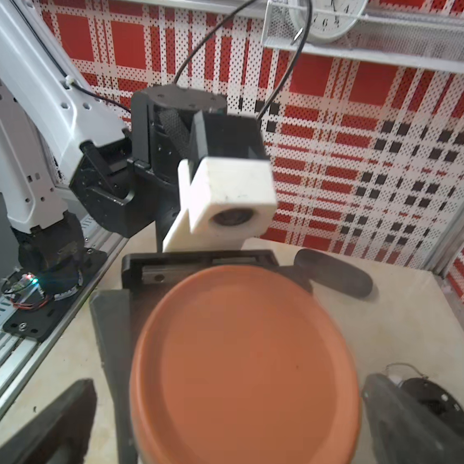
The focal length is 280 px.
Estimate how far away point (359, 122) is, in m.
0.557
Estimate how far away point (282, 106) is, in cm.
56.5
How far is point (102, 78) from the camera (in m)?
0.596
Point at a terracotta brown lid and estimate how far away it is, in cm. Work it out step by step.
Location: (244, 387)
Edge pixels: (131, 379), (357, 382)
Size in pixels = √((357 - 131)² + (382 - 379)²) = 226 px
Actual size ≈ 8.5 cm
Depth = focal length × actual size / size in pixels = 280 × 8.5 / 226 = 10.5 cm
